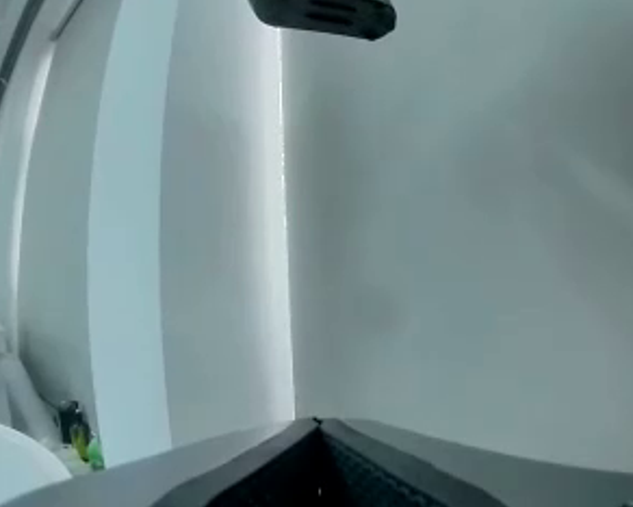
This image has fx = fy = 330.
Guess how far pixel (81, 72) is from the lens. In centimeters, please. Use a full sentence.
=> From the viewpoint of this photo, pixel (81, 72) is 102.1 centimeters away.
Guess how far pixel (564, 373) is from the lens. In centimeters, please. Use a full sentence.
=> From the viewpoint of this photo, pixel (564, 373) is 24.5 centimeters away.
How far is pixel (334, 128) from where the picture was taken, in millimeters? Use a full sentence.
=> Seen from the camera, pixel (334, 128) lies at a depth of 390 millimeters.
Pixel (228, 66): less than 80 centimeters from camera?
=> yes
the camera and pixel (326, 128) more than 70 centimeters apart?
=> no
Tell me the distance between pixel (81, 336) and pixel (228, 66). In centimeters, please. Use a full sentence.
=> In the real scene, pixel (81, 336) and pixel (228, 66) are separated by 83.7 centimeters, point to point.
